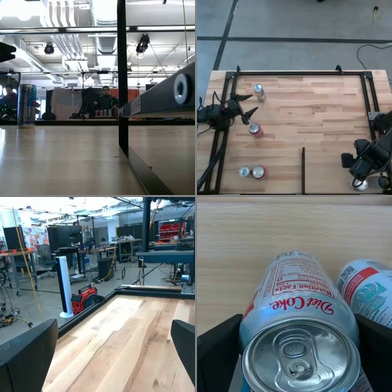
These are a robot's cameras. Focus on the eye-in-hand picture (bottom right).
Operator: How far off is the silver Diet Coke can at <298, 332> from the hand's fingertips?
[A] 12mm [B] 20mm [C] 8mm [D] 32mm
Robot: D
